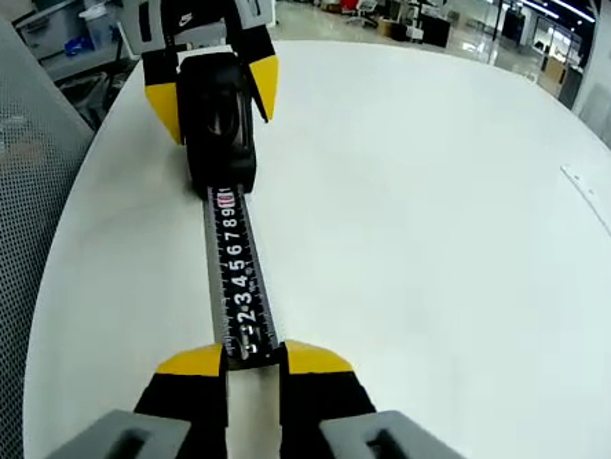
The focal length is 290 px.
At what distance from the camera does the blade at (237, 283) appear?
approximately 142 mm
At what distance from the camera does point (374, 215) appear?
approximately 198 mm
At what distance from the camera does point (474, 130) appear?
approximately 312 mm
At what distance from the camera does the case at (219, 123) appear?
approximately 163 mm
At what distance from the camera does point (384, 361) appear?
approximately 134 mm
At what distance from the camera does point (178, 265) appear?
approximately 156 mm
